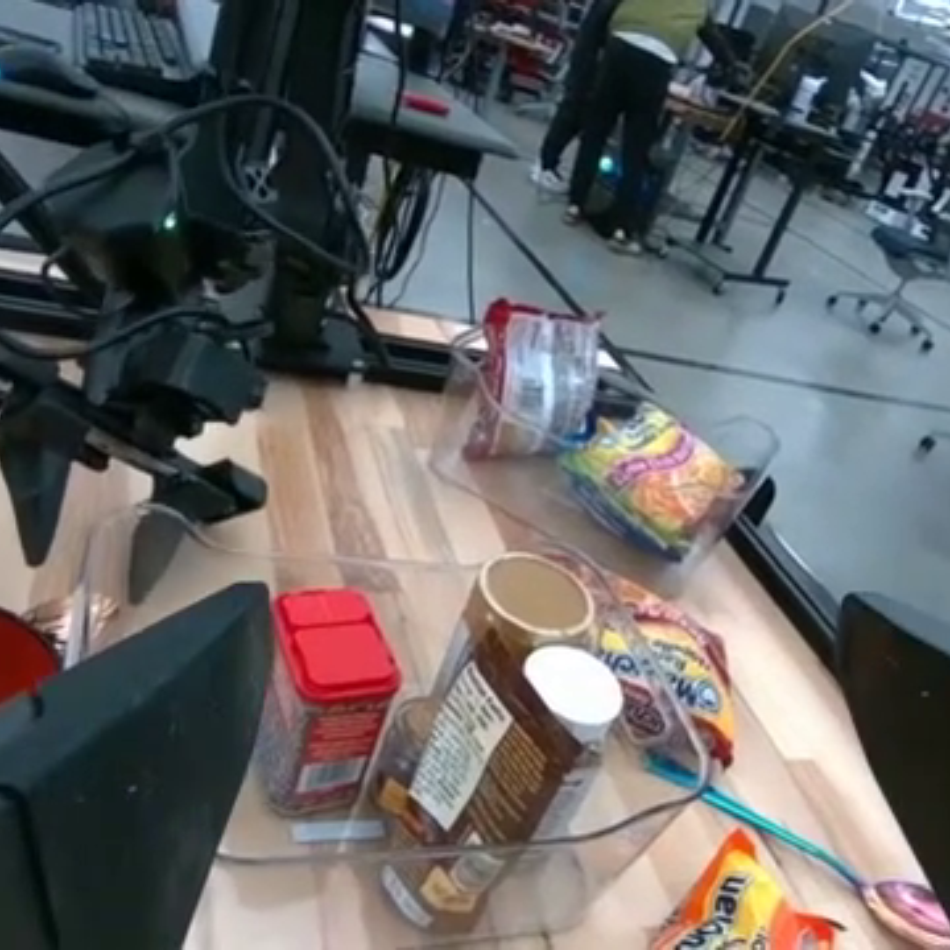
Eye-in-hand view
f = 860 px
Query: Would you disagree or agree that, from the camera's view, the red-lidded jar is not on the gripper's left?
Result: disagree
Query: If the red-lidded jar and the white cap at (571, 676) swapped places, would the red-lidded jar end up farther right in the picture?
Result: yes
